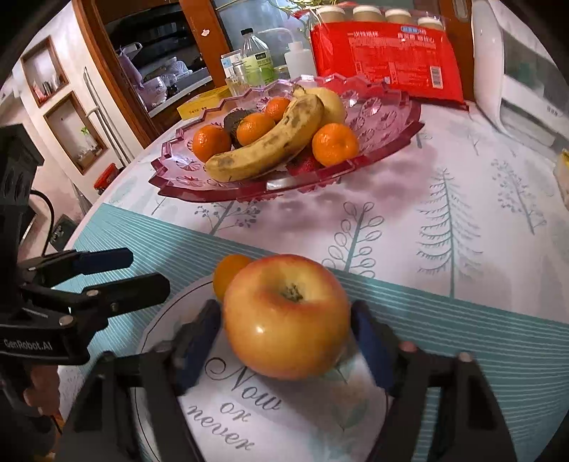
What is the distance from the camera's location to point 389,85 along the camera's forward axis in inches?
10.30

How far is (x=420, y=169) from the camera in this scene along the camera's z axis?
18.5cm

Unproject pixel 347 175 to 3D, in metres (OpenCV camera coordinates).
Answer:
(0.062, -0.068, 0.201)

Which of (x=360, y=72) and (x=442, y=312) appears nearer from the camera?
(x=442, y=312)

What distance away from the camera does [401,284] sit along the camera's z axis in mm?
129

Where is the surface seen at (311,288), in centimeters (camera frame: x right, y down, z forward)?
(1.1, 1.9, 9.3)

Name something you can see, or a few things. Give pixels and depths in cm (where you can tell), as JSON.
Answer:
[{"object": "red-yellow apple", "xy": [286, 316], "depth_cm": 7.8}, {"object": "small tangerine", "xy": [229, 272]}]

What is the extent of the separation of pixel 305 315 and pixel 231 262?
0.242 ft

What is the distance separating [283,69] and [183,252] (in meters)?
0.478

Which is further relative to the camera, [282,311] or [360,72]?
[360,72]

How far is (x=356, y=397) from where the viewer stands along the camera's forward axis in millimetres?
97

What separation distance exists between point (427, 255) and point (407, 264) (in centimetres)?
1.9

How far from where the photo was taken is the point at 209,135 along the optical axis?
0.198 meters

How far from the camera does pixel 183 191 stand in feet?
0.438

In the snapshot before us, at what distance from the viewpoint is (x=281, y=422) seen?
0.319 ft

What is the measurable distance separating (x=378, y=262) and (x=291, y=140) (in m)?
0.115

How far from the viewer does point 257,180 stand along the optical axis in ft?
0.602

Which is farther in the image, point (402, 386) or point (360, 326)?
point (360, 326)
